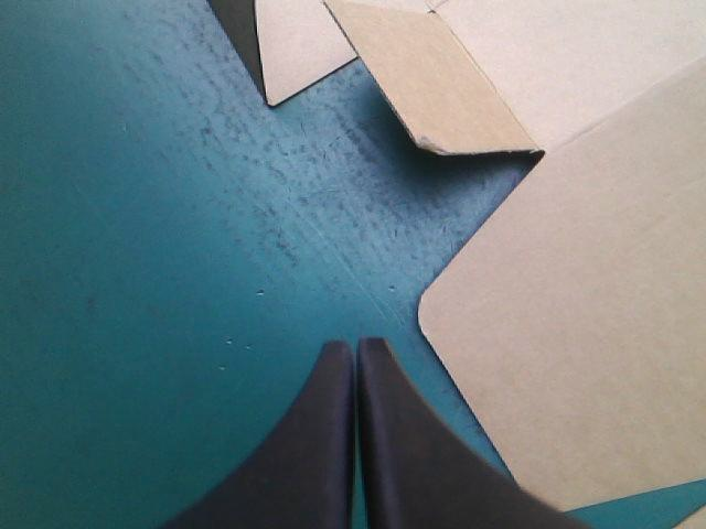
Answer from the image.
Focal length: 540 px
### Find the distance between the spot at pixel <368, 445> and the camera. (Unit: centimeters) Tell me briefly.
About 8.8 centimeters from the camera.

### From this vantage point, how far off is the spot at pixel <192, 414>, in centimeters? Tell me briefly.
About 28.1 centimeters from the camera.

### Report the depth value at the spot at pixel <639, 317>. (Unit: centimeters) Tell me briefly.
About 27.0 centimeters.

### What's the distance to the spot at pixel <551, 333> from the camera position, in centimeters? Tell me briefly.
Estimated at 27.3 centimeters.

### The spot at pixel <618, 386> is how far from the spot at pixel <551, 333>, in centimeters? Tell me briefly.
~4.0 centimeters

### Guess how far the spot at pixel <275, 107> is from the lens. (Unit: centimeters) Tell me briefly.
About 29.5 centimeters from the camera.

